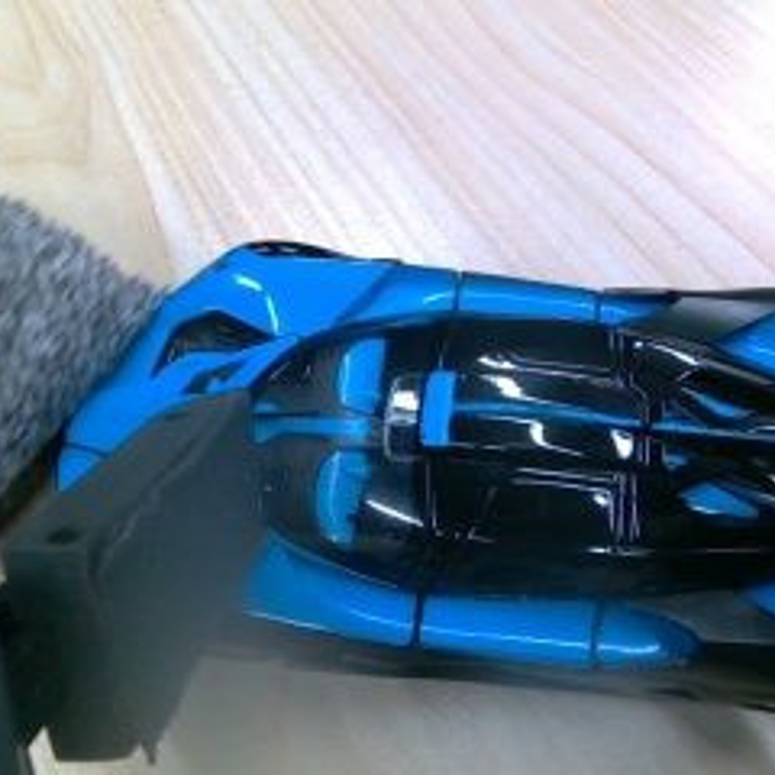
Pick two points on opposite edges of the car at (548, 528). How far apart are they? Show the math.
True size ≈ 6.2 cm
Endpoints: (543, 679), (558, 285)
Apparent size = √((558 − 543)² + (679 − 285)²) = 394 px
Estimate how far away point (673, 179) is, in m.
0.17
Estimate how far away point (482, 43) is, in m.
0.19
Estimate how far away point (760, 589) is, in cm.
9.4
